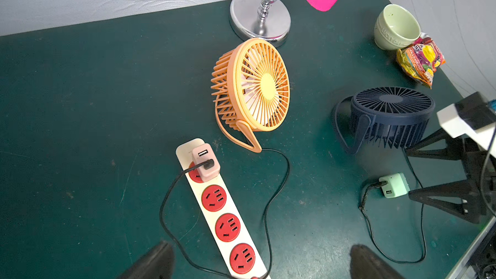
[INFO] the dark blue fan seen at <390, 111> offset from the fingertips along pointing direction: 24.7 cm.
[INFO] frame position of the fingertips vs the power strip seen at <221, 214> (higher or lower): Lower.
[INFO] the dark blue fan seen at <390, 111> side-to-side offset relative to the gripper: 22.0 cm right.
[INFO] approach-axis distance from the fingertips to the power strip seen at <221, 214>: 13.9 cm.
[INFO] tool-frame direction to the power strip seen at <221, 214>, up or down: Down.
